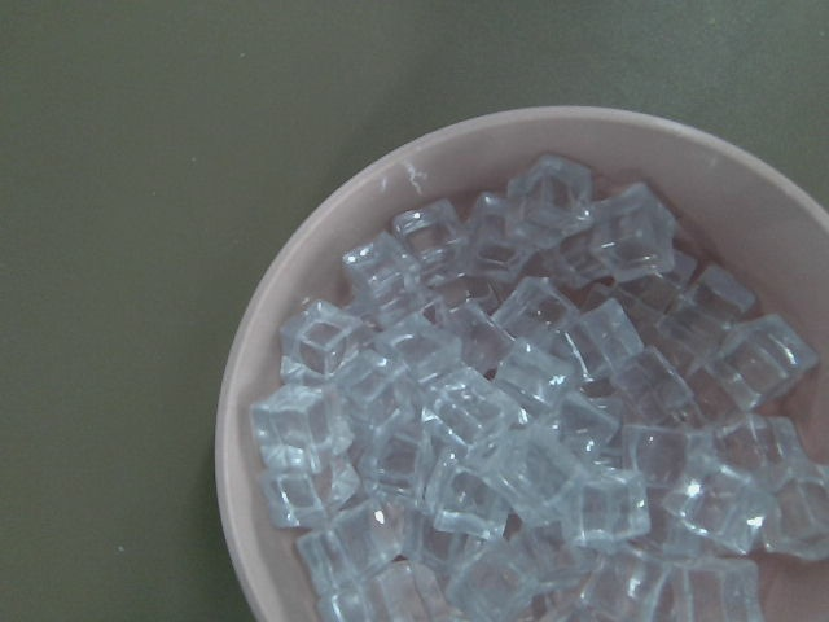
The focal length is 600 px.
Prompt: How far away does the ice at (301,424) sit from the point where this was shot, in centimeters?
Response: 19.2

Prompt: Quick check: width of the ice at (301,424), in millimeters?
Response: 29

